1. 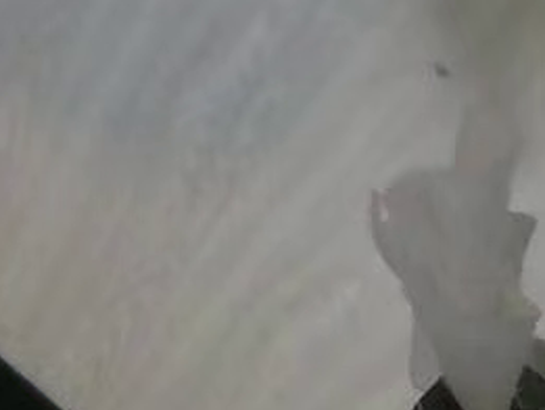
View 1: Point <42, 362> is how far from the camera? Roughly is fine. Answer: About 882 millimeters from the camera.
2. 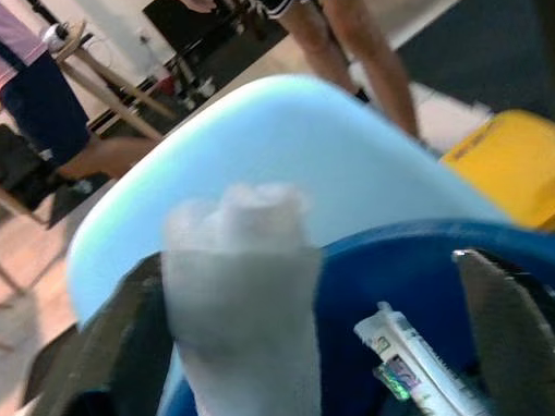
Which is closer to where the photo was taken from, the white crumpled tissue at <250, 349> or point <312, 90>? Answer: The white crumpled tissue at <250, 349>, by the look of it.
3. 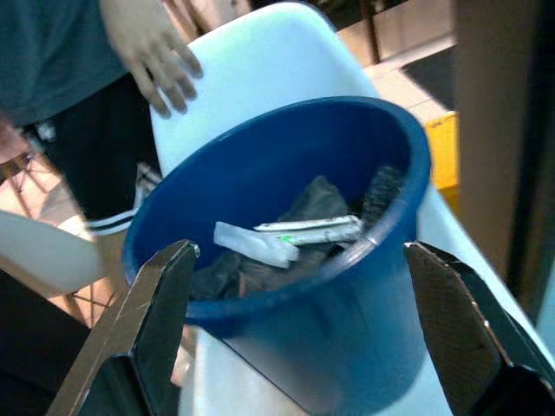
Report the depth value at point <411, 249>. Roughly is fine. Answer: The depth is 107 millimeters.
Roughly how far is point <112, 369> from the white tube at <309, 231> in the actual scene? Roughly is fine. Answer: Estimated: 376 millimeters.
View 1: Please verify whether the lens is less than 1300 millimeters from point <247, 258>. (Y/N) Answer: Y
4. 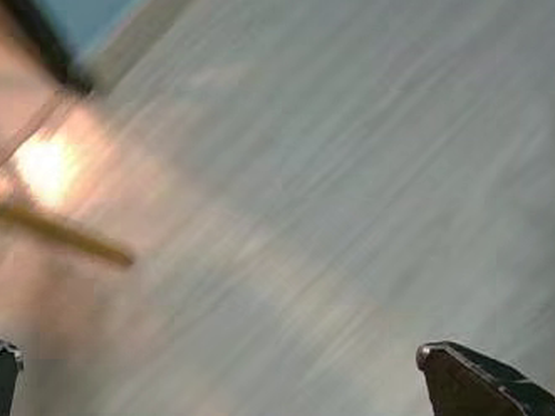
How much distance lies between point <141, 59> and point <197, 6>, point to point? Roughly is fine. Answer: Around 93 millimeters, point to point.
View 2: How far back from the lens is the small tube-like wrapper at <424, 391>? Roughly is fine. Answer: Approximately 265 millimeters.
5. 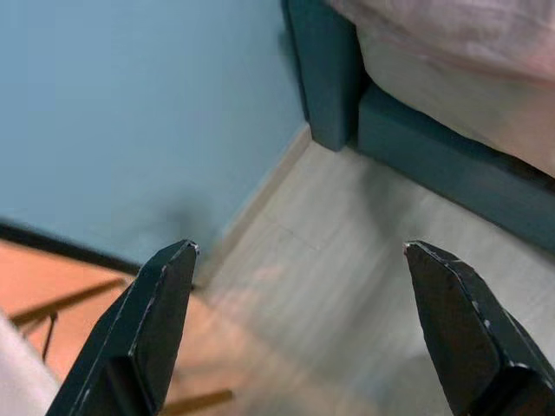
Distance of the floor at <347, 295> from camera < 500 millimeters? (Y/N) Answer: N
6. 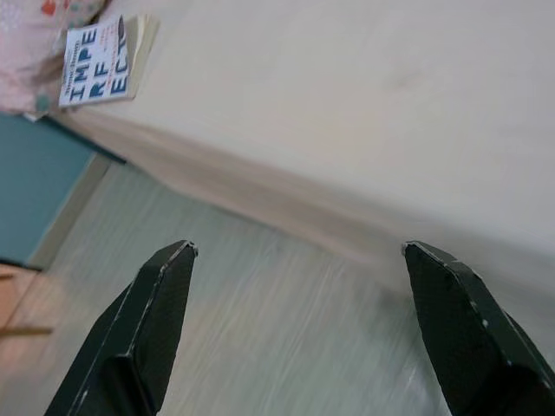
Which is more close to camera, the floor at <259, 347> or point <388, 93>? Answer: Point <388, 93>, it seems.
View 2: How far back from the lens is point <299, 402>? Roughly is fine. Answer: Close to 112 millimeters.
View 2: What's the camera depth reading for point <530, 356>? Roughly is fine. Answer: Close to 76 millimeters.
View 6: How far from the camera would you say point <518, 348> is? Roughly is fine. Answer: About 65 millimeters.
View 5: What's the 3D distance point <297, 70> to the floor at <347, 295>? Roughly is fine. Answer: The distance is about 475 millimeters.
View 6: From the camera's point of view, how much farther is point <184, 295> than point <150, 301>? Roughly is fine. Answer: Depth difference is 25 millimeters.
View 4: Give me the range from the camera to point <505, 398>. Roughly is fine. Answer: That's 88 millimeters.
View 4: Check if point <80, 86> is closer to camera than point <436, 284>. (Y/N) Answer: N
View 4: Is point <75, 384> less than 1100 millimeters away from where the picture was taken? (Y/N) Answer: Y
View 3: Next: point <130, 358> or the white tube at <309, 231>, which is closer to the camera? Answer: Point <130, 358>, it seems.
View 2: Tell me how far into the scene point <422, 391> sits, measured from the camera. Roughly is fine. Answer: I'd say 266 millimeters.
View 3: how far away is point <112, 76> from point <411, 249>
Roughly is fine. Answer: Close to 450 millimeters.
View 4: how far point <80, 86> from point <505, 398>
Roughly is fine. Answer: I'd say 815 millimeters.
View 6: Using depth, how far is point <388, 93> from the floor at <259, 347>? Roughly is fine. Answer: About 646 millimeters apart.
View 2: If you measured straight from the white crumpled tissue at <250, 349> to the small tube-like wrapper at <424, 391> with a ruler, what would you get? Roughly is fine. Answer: They're about 208 millimeters apart.
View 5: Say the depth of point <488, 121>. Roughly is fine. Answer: Estimated at 468 millimeters.
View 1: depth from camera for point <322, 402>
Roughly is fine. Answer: The depth is 772 millimeters.
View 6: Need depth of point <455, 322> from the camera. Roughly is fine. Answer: Around 80 millimeters.
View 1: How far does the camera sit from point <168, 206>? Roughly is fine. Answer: 754 millimeters from the camera.
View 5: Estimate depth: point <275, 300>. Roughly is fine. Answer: I'd say 761 millimeters.
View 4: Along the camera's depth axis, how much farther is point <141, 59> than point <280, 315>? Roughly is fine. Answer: My estimate is 122 millimeters.
